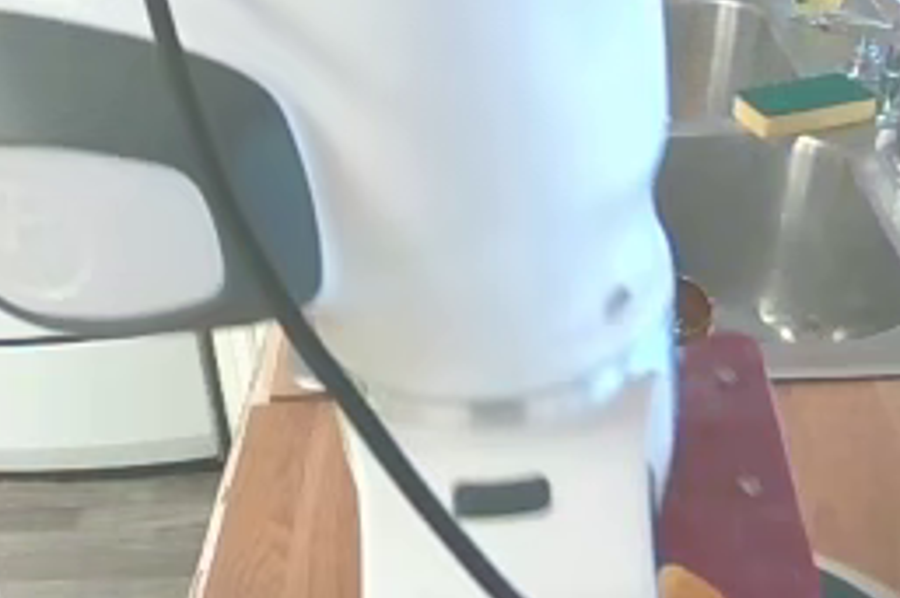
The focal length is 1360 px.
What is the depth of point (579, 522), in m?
0.297
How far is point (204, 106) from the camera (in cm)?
26.7
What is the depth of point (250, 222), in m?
0.278
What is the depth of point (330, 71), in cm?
26.3
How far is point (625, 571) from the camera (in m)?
0.289
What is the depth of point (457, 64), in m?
0.254
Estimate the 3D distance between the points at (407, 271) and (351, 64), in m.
0.049
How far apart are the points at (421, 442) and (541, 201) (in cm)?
7.0
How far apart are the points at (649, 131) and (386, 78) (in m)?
0.060
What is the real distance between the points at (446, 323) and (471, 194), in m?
0.036
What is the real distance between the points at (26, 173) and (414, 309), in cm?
8.8
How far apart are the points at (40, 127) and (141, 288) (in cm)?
4.1
